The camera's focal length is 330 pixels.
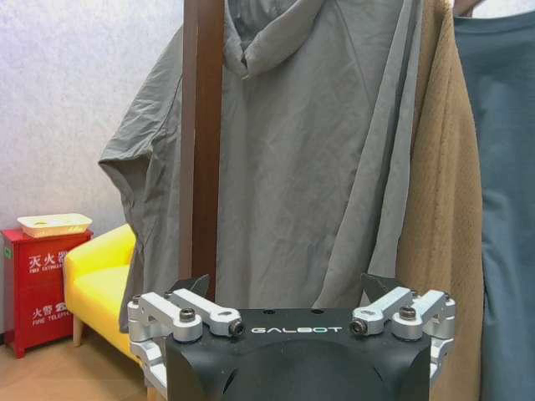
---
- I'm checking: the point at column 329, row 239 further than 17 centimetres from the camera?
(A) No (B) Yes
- B
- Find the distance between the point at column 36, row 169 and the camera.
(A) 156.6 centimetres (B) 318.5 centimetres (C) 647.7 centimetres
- A
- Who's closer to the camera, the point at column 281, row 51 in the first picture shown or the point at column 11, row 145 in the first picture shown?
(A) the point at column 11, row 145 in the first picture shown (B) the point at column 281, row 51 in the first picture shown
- B
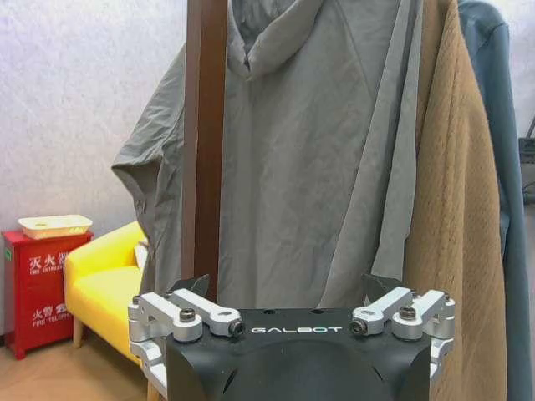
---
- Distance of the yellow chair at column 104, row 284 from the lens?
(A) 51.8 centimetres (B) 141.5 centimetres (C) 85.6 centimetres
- B
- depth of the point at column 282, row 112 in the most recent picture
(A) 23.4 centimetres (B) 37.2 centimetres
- B
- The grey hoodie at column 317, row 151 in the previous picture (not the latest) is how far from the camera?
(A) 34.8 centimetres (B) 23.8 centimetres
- A
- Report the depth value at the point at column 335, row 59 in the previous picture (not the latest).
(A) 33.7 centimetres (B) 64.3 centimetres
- A
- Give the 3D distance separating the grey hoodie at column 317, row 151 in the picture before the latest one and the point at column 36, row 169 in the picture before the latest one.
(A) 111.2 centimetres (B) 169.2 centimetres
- B
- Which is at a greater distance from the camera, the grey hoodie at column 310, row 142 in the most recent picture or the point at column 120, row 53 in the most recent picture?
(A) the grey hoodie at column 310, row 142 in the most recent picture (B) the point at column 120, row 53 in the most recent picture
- B
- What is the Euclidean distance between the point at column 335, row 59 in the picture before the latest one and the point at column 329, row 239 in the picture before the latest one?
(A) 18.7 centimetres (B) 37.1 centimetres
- A
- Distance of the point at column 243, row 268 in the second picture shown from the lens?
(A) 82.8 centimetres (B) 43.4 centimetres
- B
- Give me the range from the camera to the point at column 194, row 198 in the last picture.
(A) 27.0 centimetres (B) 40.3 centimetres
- B
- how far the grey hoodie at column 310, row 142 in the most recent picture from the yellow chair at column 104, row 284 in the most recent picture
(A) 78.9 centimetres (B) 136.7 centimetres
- B
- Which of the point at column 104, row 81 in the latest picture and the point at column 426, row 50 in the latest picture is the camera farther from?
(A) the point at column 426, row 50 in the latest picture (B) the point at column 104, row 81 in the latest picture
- B
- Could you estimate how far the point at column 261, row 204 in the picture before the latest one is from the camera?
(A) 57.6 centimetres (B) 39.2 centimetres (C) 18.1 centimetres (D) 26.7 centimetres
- B
